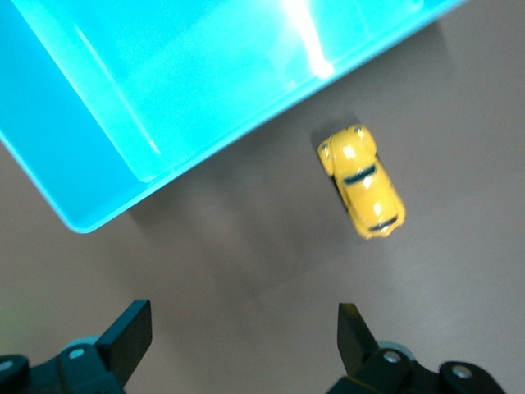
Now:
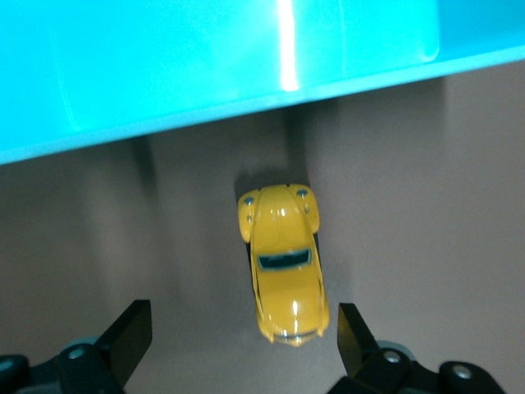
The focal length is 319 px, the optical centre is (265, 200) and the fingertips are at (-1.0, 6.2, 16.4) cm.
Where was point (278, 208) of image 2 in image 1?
[345, 145]
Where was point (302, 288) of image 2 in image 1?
[377, 189]
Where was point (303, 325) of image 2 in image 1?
[386, 215]
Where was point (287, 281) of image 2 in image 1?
[366, 188]
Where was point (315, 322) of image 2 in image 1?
[394, 211]
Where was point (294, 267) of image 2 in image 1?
[368, 177]
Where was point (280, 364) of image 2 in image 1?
[380, 256]
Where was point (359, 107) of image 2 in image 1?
[380, 59]
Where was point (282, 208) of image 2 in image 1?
[348, 144]
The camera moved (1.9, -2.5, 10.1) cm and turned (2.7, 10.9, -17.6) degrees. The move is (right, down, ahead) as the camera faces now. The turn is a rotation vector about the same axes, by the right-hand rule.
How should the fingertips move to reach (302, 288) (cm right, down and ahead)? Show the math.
Match in image 1: (377, 189)
Lens distortion: small
Without the rotation = (377, 189) rotated by (-2.7, -10.9, 17.6) degrees = (309, 228)
Shift in y = 228 − 288 = -60 px
Pixels from centre = 228 − 200 = 28 px
Depth = (focal length × move down − pixels from centre × move ahead) / shift = (319 × (-2.5) − 28 × 10.1) / (-60) = (-797.5 − 282.8) / (-60) = -1080.3 / (-60) = 18.0 cm
Right of the camera = (x − centre x) × depth / focal length = (302 − 265) × 18.0 / 319 = 2.1 cm
Down from the camera = (y − centre y) × depth / focal length = (288 − 200) × 18.0 / 319 = 5.0 cm
From the fingertips = (right, down, depth) − fingertips = (2.1, 5.0, 18.0) − (-1.0, 6.2, 16.4) = (3.1, -1.2, 1.6) cm
Between the fingers? no
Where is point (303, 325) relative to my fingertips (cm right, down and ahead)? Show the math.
Match in image 1: (386, 215)
Lens distortion: small
Without the rotation = (386, 215) rotated by (-2.7, -10.9, 17.6) degrees = (310, 254)
Shift in y = 254 − 325 = -71 px
Pixels from centre = 254 − 200 = 54 px
Depth = (focal length × move down − pixels from centre × move ahead) / shift = (319 × (-2.5) − 54 × 10.1) / (-71) = (-797.5 − 545.4) / (-71) = -1342.9 / (-71) = 18.9 cm
Right of the camera = (x − centre x) × depth / focal length = (303 − 265) × 18.9 / 319 = 2.3 cm
Down from the camera = (y − centre y) × depth / focal length = (325 − 200) × 18.9 / 319 = 7.4 cm
From the fingertips = (right, down, depth) − fingertips = (2.3, 7.4, 18.9) − (-1.0, 6.2, 16.4) = (3.3, 1.2, 2.5) cm
Between the fingers? no
